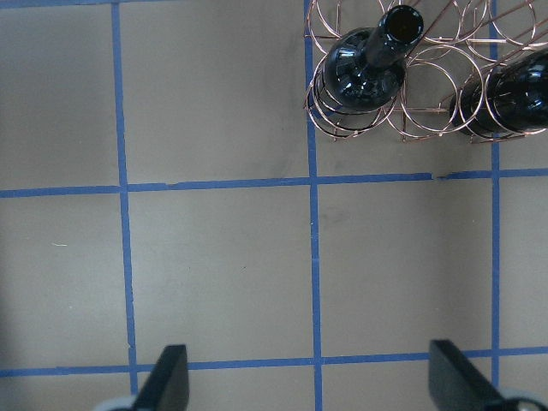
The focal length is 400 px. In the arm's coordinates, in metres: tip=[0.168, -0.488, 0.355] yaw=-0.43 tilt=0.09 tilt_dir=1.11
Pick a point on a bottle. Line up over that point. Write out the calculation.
Bottle: at (364, 68)
Spot straight below the gripper: (285, 249)
Error right in the picture ≈ 0.062 m
Error up in the picture ≈ 0.168 m
Picture right, in the arm's axes = (cos(yaw), sin(yaw)) = (cos(-0.43), sin(-0.43)) = (0.909, -0.417)
Picture up, in the arm's axes = (-sin(yaw), cos(yaw)) = (0.417, 0.909)
Move = error right × picture right + error up × picture up = 0.062 × (0.909, -0.417) + 0.168 × (0.417, 0.909) = (0.126, 0.127) m
New position = tip + move = (0.168, -0.488) + (0.126, 0.127) = (0.294, -0.361) m
Length of the move = √(0.126² + 0.127²) = 0.179 m
Lined up already (within 0.02 m)? 0.179 ≥ 0.02, so no
